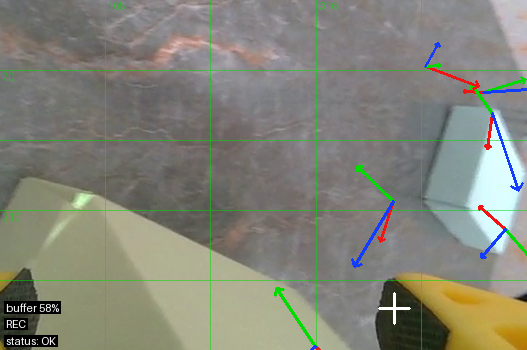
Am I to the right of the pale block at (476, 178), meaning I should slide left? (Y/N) N
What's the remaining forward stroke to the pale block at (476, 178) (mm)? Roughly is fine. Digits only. 300
